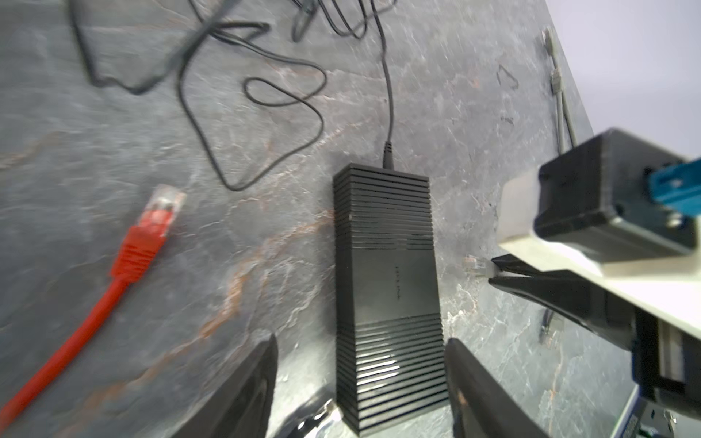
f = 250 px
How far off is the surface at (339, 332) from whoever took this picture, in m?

Estimated at 0.151 m.

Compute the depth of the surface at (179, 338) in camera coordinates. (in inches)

Estimated at 4.8 in.

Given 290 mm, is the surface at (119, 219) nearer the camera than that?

yes

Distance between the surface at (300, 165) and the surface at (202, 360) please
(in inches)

Straight line: 4.6 in.

